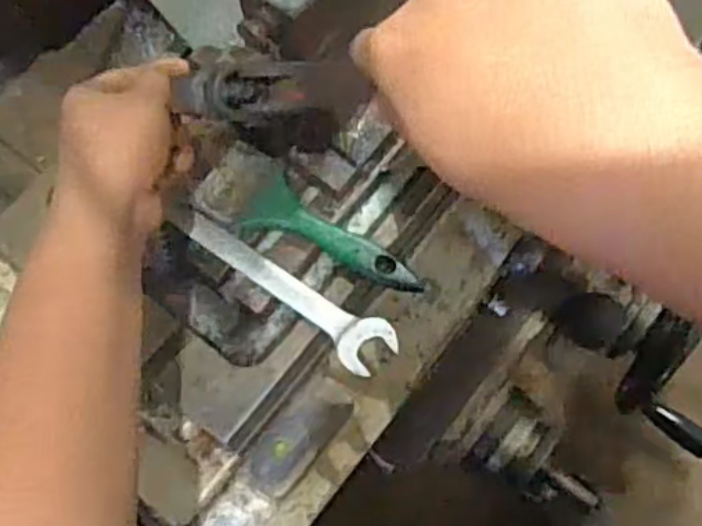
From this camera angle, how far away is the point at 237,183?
1.960 ft

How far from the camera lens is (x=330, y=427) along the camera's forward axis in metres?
0.633

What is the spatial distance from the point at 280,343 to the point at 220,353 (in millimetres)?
43

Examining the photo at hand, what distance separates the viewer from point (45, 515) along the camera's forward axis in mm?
373

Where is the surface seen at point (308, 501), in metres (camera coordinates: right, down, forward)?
(-0.033, 0.182, 0.621)

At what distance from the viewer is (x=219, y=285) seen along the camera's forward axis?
0.603 m

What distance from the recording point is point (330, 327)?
0.569 m

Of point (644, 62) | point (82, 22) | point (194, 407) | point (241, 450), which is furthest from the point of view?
point (82, 22)

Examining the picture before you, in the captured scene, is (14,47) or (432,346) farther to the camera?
(14,47)

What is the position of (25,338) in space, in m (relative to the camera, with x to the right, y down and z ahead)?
(-0.161, 0.037, 0.398)

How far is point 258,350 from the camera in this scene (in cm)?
58.6

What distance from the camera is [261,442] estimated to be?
2.046ft

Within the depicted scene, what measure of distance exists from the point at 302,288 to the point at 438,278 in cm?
13.9

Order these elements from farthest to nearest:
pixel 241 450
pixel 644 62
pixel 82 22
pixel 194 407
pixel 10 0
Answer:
pixel 82 22, pixel 10 0, pixel 241 450, pixel 194 407, pixel 644 62

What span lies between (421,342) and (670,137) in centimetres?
46.9

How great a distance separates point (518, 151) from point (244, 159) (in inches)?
15.78

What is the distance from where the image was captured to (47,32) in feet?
2.718

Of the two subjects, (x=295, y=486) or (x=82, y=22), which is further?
(x=82, y=22)

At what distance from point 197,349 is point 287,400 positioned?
0.310 feet

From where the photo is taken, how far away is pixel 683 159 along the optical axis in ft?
0.678

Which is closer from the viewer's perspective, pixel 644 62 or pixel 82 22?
pixel 644 62

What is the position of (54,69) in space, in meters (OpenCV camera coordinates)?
(-0.321, -0.209, 0.867)

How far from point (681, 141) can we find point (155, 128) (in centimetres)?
33.5
